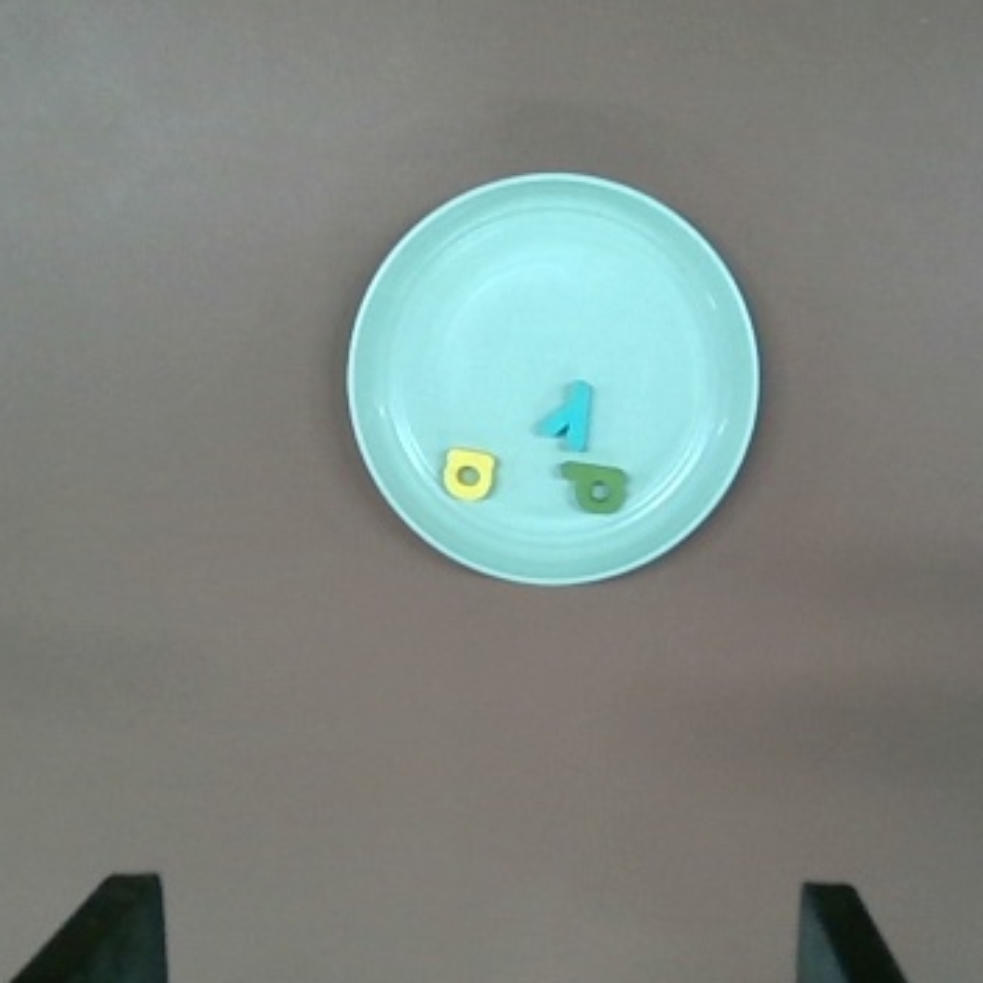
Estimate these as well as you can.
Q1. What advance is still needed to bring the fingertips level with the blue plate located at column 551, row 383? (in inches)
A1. 15.4 inches

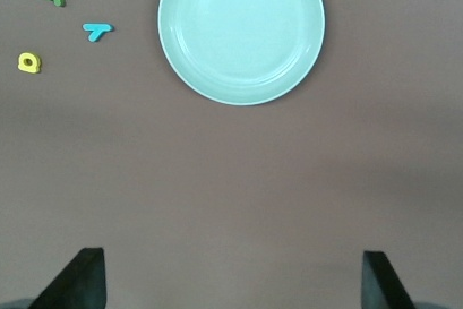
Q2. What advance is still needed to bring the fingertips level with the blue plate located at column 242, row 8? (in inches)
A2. 15.4 inches

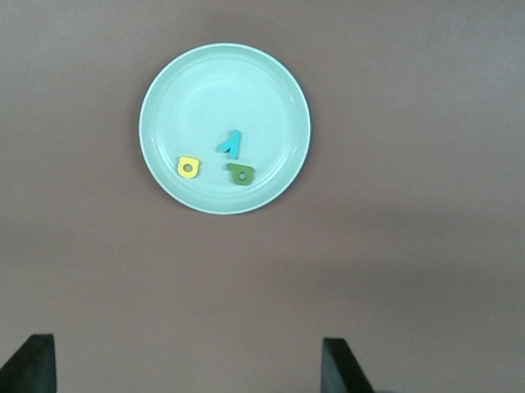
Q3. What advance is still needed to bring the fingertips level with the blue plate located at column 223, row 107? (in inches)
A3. 15.5 inches

